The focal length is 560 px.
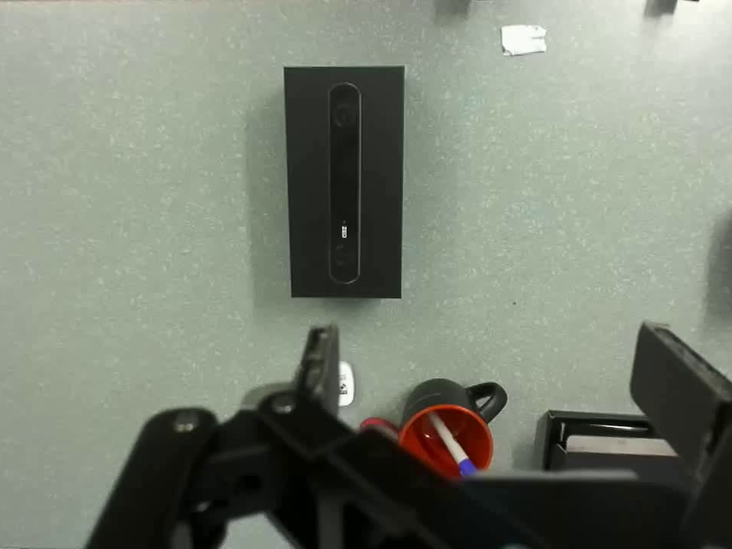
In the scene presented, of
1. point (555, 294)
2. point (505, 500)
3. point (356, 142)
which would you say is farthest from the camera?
point (555, 294)

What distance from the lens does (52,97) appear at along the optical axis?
56.3cm

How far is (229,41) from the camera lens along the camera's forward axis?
21.24 inches

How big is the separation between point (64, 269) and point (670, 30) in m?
0.649

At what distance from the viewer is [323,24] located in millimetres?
531

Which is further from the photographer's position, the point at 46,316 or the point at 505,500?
the point at 46,316

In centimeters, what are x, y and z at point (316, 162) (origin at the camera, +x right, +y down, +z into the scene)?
(-4.4, -9.8, 49.1)

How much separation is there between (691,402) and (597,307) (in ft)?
1.564

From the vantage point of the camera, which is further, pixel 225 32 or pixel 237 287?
pixel 237 287

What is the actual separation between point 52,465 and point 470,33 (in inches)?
26.01

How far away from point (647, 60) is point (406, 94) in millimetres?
227

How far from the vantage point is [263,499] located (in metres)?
0.116

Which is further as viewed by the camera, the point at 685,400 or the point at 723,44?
the point at 723,44

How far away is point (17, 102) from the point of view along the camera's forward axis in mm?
566

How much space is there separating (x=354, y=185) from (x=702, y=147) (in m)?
0.339

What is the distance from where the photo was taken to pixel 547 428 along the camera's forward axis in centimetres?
59.6

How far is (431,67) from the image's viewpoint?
0.533m

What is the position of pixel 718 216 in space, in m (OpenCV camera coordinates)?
(0.348, -0.058, 0.547)

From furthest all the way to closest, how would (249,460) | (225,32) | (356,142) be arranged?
(225,32) → (356,142) → (249,460)

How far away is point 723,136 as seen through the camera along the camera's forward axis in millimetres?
531

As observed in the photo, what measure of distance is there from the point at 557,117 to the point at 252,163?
0.303 meters

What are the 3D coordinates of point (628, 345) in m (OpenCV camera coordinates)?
(0.276, 0.074, 0.582)

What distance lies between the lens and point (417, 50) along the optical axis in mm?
530
